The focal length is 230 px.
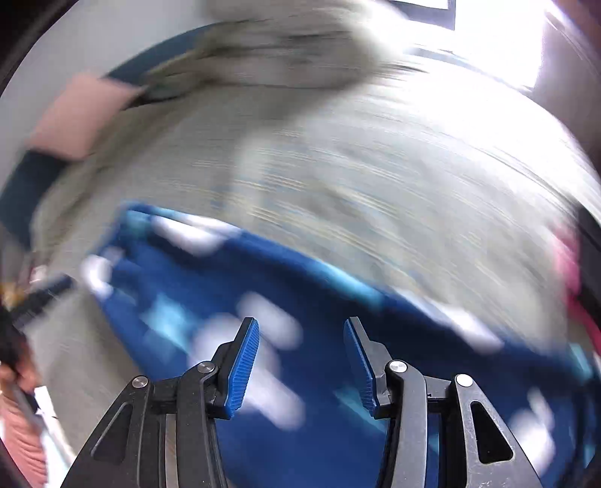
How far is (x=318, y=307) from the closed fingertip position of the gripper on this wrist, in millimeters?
77

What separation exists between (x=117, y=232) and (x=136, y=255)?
92 mm

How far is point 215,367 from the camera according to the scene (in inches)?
3.09

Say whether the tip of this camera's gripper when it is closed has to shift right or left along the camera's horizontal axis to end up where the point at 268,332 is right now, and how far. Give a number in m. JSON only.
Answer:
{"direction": "left", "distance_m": 0.032}

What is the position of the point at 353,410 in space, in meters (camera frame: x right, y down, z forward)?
(0.042, 0.121, 0.161)

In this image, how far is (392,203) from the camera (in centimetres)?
27.0

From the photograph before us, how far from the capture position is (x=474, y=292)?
0.198 metres

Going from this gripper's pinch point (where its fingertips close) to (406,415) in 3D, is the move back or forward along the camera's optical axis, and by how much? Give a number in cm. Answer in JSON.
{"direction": "back", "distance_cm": 7.9}

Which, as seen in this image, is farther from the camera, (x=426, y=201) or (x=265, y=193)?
(x=265, y=193)

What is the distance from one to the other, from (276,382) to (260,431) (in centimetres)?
5.0

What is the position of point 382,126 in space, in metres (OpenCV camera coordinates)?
(0.148, -0.254, 0.359)

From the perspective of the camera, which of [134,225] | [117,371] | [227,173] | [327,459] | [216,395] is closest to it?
[216,395]

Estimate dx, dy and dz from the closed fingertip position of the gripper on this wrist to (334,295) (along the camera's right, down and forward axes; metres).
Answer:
(0.027, -0.008, 0.073)

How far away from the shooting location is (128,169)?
0.465 meters

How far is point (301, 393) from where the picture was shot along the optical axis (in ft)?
0.577

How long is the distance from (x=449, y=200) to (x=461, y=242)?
0.220ft

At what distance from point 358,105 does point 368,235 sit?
35.1 cm

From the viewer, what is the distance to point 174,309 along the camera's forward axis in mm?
228

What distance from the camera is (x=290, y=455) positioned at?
14.6 centimetres

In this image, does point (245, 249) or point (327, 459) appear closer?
point (327, 459)

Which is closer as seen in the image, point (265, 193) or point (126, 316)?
point (126, 316)

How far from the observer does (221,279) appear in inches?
9.52

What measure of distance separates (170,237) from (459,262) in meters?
0.353

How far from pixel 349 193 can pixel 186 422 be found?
0.291m

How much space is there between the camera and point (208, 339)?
0.205 m

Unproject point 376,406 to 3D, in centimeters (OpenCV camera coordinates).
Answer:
(2.3, 4.6, 6.1)

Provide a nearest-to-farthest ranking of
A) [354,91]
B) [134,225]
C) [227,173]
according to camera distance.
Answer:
[134,225]
[227,173]
[354,91]
